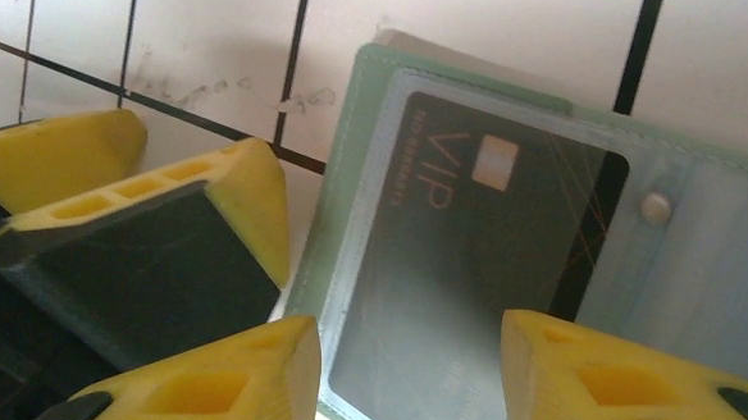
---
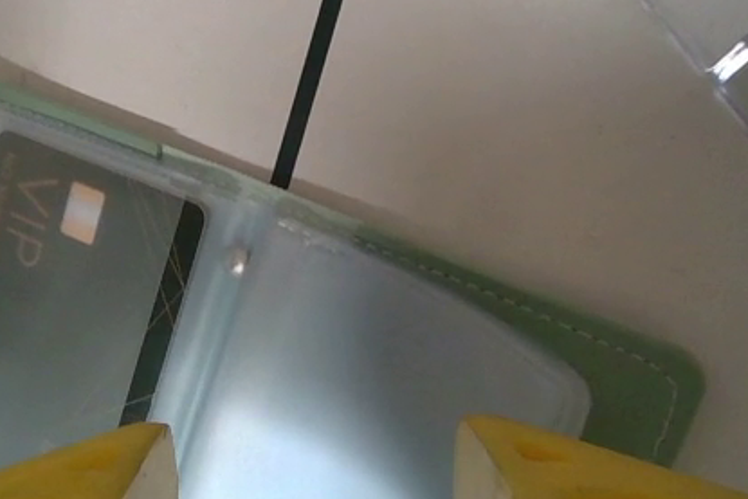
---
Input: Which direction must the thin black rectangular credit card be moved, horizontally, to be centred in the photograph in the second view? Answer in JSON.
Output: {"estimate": "right"}
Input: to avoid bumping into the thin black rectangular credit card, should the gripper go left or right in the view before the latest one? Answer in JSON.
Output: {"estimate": "left"}
